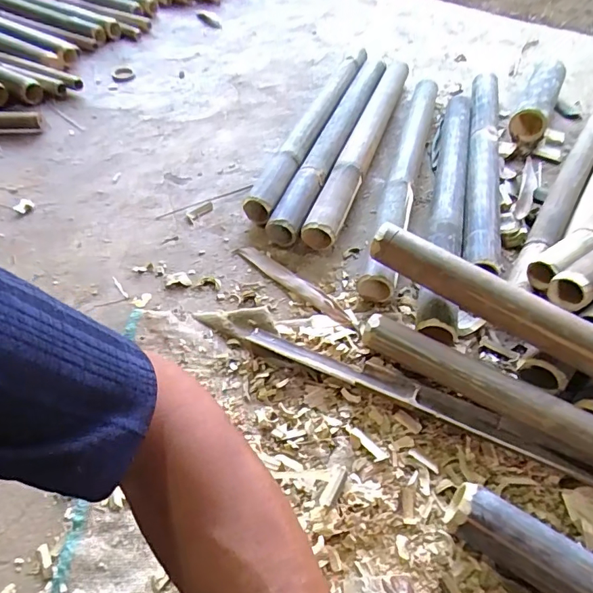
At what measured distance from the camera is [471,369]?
0.54m

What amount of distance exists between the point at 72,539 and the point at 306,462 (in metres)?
0.26

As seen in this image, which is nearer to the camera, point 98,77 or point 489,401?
point 489,401

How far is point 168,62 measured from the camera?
1.15 m

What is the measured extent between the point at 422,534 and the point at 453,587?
0.175 ft

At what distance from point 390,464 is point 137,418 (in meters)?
0.38

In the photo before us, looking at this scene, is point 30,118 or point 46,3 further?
point 46,3

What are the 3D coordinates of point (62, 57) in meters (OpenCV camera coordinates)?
(-0.542, -0.552, 1.064)

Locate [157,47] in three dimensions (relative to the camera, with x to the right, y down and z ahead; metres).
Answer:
(-0.364, -0.652, 1.201)

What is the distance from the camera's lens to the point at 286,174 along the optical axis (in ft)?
2.63

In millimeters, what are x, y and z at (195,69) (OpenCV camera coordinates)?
(-247, -558, 1128)

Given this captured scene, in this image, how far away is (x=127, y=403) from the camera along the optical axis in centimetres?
22.6

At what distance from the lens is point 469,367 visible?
21.47 inches

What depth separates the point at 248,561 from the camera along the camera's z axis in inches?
9.05

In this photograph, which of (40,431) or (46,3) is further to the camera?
(46,3)

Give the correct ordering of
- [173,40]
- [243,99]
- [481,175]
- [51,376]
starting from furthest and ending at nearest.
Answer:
[173,40]
[243,99]
[481,175]
[51,376]

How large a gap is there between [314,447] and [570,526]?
0.941ft

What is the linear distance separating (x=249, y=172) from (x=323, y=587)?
2.507ft

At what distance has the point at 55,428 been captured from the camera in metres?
0.20

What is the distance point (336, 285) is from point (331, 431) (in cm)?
24.6

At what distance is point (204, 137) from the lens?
3.142ft

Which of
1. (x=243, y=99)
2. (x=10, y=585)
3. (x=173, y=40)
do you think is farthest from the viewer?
(x=173, y=40)

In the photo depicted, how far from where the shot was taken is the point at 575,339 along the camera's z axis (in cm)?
51.6
